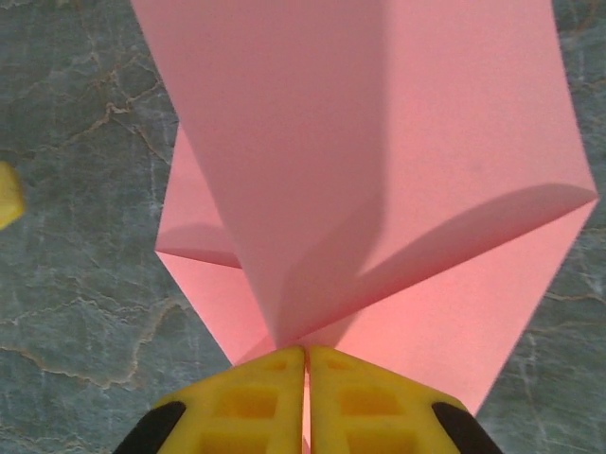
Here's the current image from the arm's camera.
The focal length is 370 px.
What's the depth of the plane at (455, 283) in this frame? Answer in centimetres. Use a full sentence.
The distance from the camera to the plane at (455, 283) is 9.7 centimetres.
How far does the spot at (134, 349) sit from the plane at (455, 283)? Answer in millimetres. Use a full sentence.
A straight line from the plane at (455, 283) to the spot at (134, 349) would be 138 millimetres long.
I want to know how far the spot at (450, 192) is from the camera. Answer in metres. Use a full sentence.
From where the picture was taken, the spot at (450, 192) is about 0.092 metres away.
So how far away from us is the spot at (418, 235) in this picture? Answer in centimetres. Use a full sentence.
Along the camera's viewing axis, the spot at (418, 235) is 9.2 centimetres out.
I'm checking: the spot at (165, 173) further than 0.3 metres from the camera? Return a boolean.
false
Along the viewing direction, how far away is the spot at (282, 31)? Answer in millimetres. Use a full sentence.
The spot at (282, 31) has a depth from the camera of 91 millimetres.
